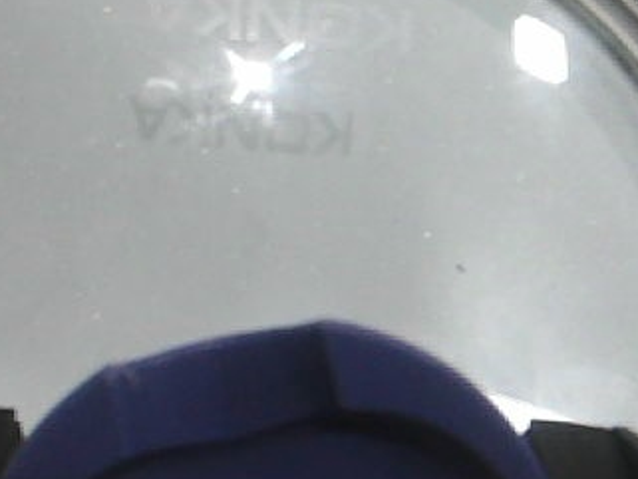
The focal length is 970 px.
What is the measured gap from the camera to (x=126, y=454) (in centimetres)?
8.4

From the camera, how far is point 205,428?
85 millimetres

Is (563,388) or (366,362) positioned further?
(563,388)

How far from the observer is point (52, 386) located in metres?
0.163

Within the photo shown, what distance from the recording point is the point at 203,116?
15.8cm

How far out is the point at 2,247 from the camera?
158 millimetres

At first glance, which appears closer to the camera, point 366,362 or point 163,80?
point 366,362

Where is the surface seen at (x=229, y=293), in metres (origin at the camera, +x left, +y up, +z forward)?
(0.015, -0.009, 0.165)

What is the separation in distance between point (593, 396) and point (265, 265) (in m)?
0.062

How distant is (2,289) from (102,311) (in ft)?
0.055

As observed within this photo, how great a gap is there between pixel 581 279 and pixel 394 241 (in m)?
0.033

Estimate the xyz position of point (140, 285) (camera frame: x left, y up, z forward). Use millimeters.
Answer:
(30, -8, 163)

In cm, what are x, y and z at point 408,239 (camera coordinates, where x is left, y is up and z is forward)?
(-1.5, 0.0, 16.8)

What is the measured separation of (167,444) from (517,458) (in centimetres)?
3.1

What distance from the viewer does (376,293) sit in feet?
0.554

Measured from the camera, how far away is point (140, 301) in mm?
163

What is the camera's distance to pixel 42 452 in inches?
3.30

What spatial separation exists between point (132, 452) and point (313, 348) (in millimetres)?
18

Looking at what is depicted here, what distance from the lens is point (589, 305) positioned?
0.172m

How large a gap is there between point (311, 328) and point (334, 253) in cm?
7.6
